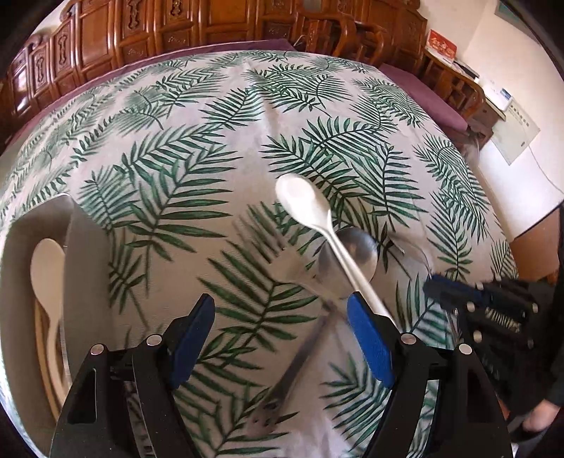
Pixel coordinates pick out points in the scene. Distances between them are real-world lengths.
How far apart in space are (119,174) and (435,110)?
1024 millimetres

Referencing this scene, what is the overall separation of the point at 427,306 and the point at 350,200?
118mm

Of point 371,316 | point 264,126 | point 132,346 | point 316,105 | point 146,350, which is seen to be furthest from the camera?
point 316,105

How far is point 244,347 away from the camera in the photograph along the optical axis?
125mm

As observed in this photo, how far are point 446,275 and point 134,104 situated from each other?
1.502 ft

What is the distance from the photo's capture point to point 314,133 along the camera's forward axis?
0.22 meters

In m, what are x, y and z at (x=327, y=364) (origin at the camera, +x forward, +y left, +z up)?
(0.125, -0.030, -0.083)

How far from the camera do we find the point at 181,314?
0.419ft

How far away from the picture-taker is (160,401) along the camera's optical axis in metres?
0.04

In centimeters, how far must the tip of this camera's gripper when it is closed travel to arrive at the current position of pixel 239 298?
2.9

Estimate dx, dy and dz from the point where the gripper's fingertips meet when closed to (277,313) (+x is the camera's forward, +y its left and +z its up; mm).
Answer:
(7, 2, -13)

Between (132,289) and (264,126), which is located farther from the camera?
(264,126)

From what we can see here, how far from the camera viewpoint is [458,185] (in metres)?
0.23

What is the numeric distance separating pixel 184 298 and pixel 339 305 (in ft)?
0.35

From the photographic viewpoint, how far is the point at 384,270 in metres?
0.16

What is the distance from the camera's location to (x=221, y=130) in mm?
205

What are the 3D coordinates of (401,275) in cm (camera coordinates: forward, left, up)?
(16.0, -10.0, -3.0)

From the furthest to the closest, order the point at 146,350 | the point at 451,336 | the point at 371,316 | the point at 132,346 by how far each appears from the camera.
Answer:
the point at 451,336 > the point at 132,346 > the point at 371,316 > the point at 146,350

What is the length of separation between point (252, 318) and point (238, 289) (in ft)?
0.07

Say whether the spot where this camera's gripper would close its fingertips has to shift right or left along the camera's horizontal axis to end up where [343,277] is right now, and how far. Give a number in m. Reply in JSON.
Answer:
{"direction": "right", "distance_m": 0.046}

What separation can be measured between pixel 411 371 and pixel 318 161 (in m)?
0.19

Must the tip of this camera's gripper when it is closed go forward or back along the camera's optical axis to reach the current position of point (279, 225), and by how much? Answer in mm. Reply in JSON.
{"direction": "forward", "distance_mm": 34}

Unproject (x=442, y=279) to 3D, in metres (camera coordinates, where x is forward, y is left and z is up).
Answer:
(0.143, -0.134, -0.033)

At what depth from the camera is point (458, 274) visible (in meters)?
0.17

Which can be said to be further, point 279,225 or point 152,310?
point 279,225

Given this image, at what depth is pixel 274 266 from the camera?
0.15m

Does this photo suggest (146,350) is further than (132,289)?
No
